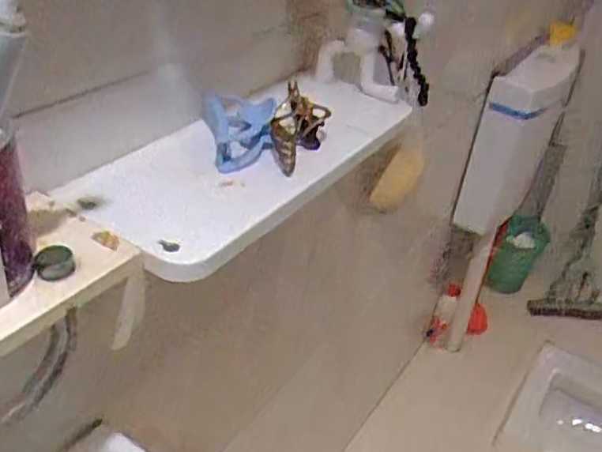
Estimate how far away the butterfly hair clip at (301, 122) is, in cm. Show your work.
Edge pixels: (295, 80), (287, 176)
Physical span ≈ 7.8 cm
Apparent span = √((295 - 287)² + (176 - 80)²) = 96 px
Focal length ≈ 620 px
Distance from the camera = focal length · physical span / apparent span = 620 · 7.8 / 96 = 50.4 cm
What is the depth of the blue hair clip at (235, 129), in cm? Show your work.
Edge pixels: (229, 96), (229, 173)
Physical span ≈ 6.1 cm
Apparent span = 173 - 96 = 77 px
Distance from the camera = focal length · physical span / apparent span = 620 · 6.1 / 77 = 49.1 cm
